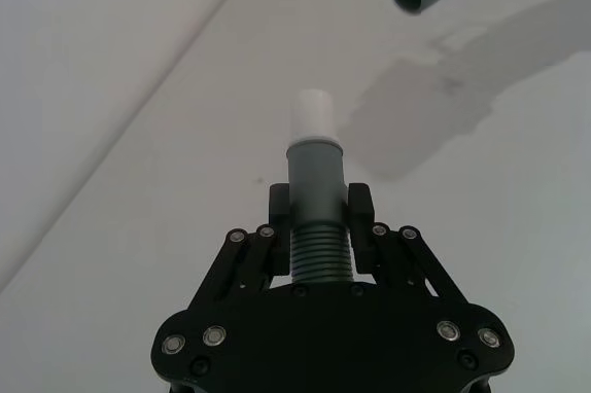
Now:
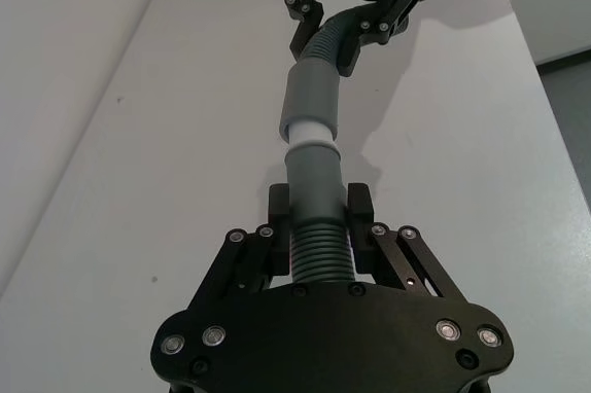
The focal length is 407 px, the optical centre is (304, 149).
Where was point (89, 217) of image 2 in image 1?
[214, 104]
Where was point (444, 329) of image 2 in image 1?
on the gripper
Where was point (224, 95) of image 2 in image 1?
[375, 19]
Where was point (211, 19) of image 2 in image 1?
out of view
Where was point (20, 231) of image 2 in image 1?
[150, 98]
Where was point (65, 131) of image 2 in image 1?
[206, 12]
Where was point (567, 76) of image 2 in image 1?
out of view
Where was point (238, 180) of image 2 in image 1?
[372, 114]
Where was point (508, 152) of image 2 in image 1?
out of view
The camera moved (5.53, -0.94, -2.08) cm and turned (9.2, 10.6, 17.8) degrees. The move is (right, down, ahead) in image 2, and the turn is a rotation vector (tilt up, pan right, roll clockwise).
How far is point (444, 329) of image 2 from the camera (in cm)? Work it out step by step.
In image 1: it moves with the camera, so can't triangulate
Estimated depth ≈ 10.2 cm
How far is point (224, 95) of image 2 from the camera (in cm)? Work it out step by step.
In image 1: (375, 19)
Lens distortion: small
With the camera's turn undone = (375, 19) rotated by (-9.2, -10.6, -17.8) degrees = (268, 85)
Disparity in x = 268 − 224 = 44 px
Pixels from centre = 268 − 304 = -36 px
Depth = (focal length × move right − pixels from centre × move ahead) ÷ disparity = (407 × 5.53 − (-36) × (-2.08)) ÷ 44 = (2250.71 − 74.88) ÷ 44 = 2175.83 ÷ 44 = 49.5 cm
